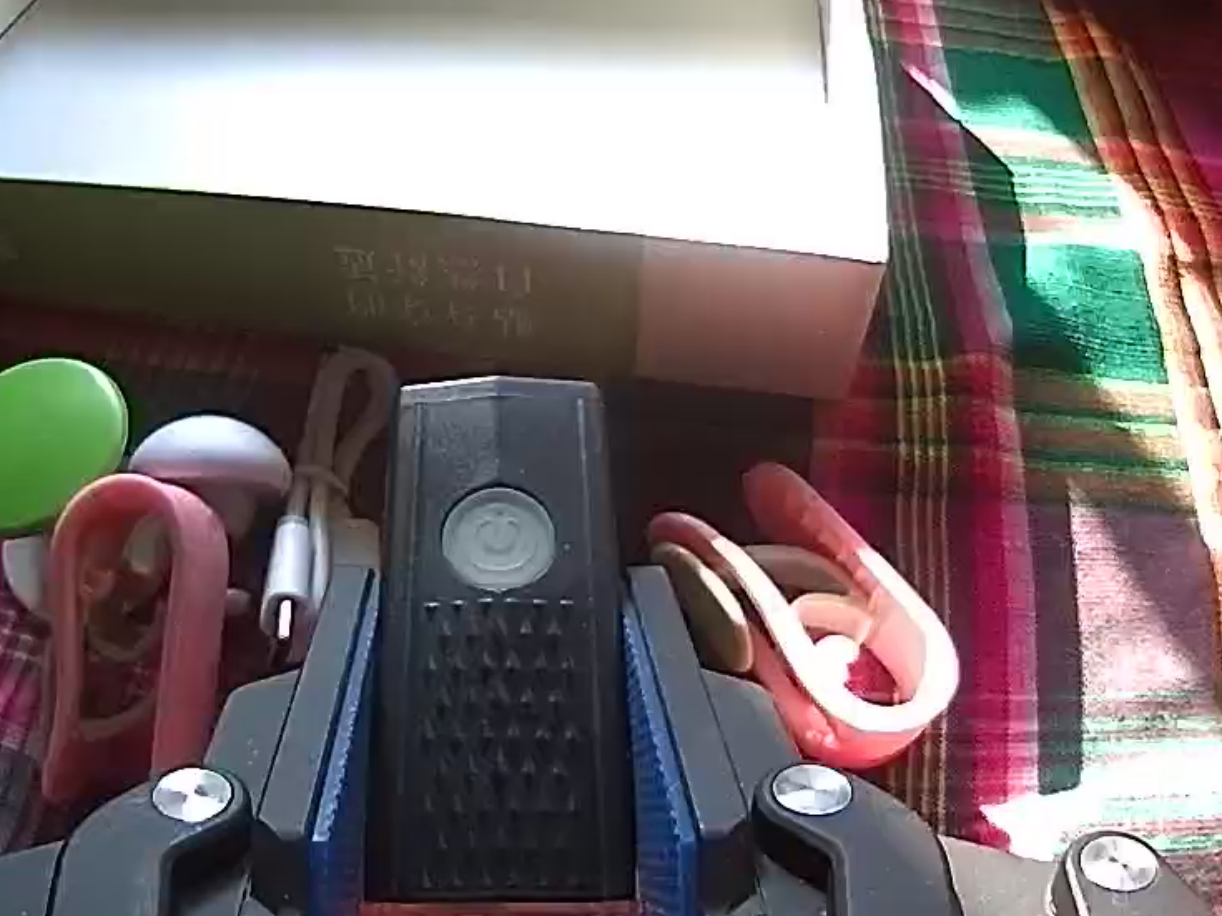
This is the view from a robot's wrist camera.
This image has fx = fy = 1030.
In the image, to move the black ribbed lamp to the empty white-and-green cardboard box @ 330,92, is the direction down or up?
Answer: Up
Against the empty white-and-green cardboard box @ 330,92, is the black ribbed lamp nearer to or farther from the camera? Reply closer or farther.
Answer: Closer
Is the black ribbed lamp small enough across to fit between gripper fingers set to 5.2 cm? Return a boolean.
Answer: True
